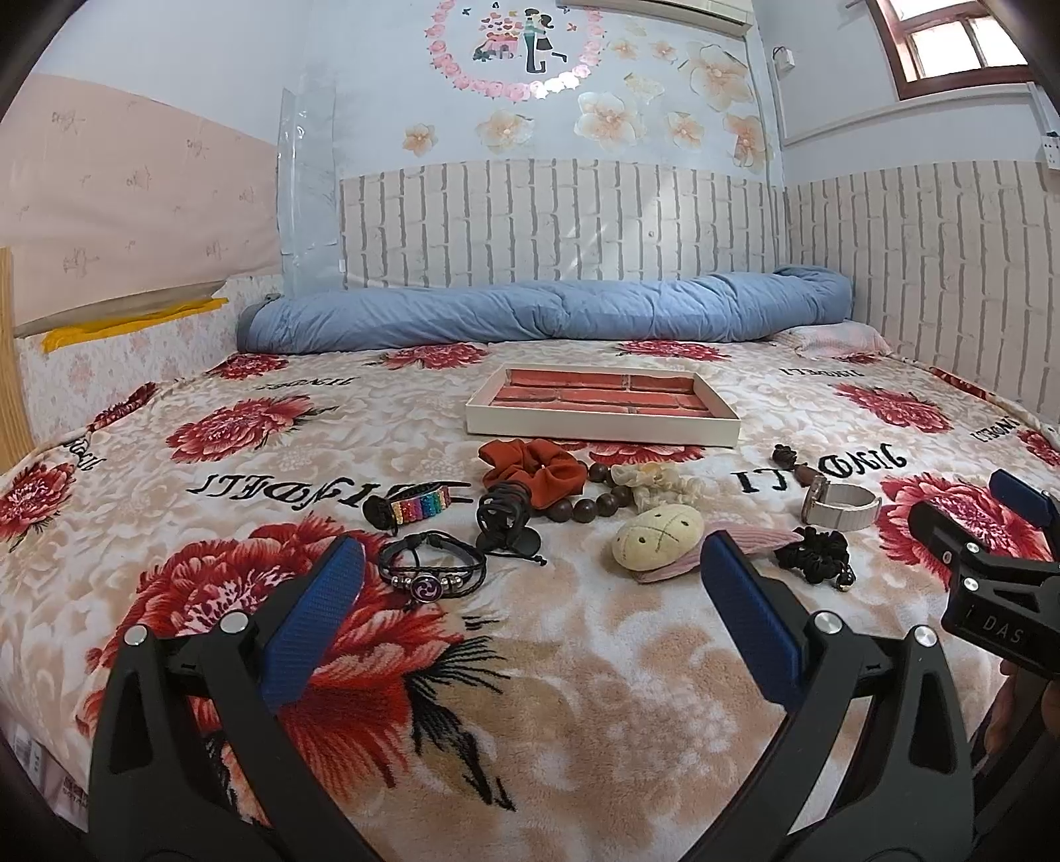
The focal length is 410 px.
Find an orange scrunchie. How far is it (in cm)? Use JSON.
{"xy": [550, 477], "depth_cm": 32.3}
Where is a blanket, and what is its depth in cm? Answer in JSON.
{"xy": [568, 711], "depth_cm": 15.4}
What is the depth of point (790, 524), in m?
0.29
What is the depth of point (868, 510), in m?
0.25
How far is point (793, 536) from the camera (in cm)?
23.1
